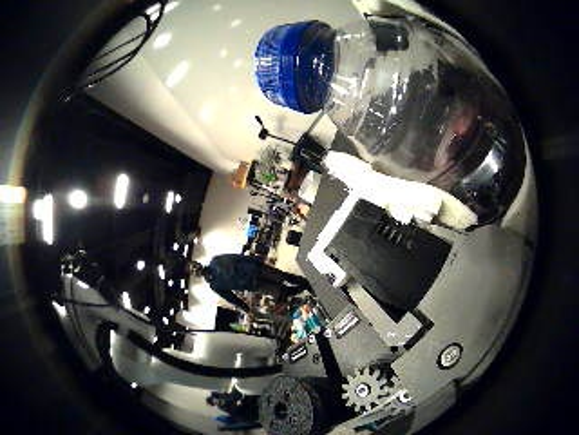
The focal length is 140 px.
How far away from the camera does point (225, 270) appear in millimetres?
1339

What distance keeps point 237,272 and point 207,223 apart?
5.20 meters

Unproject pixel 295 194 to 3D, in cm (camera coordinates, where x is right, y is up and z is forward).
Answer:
(6.1, 20.9, 152.3)

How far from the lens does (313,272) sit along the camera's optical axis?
0.56 metres

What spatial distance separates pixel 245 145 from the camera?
179.4 cm

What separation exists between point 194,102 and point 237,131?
1.902ft

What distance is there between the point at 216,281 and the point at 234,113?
168.2cm

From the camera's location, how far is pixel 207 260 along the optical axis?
18.280ft

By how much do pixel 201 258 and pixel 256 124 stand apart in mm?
6386

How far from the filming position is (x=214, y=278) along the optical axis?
1308 millimetres

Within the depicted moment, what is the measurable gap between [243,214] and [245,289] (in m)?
4.77

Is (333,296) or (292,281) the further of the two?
(292,281)

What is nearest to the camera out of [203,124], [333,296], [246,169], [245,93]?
[333,296]

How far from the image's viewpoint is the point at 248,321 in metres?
1.45

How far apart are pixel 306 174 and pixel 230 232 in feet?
17.27

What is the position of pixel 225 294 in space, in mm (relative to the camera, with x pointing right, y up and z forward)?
(-755, -936, 1395)

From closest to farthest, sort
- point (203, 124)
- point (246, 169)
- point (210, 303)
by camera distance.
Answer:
point (203, 124), point (246, 169), point (210, 303)

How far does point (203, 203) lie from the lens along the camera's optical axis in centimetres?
548.8

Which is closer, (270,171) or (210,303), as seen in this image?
(270,171)

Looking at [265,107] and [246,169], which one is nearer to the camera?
[265,107]

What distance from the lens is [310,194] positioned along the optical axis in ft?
4.15

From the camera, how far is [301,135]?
3.686 ft

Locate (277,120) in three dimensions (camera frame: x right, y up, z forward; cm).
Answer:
(-10.2, 75.8, 100.5)
